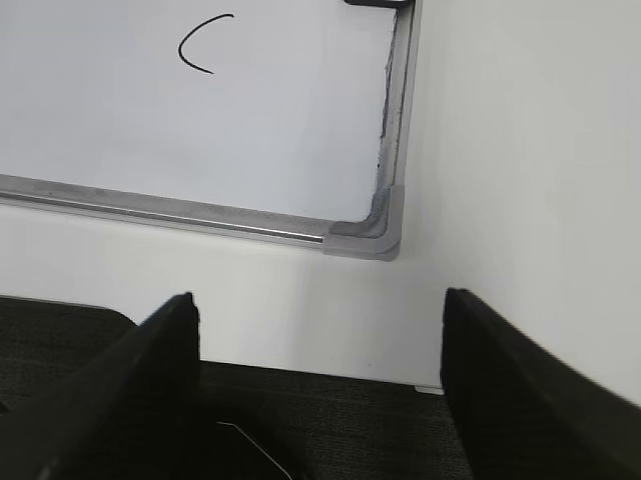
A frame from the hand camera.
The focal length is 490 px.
Which is further off, pixel 515,433 or pixel 411,350? Answer in a sentence. Comparing pixel 411,350 and pixel 515,433, the more distant object is pixel 411,350.
Which is further off, pixel 494,432 or pixel 447,94? Answer in a sentence. Comparing pixel 447,94 and pixel 494,432, the more distant object is pixel 447,94.
Which is further off, pixel 8,99 or pixel 281,307? Answer in a sentence. Comparing pixel 281,307 and pixel 8,99, the more distant object is pixel 8,99.
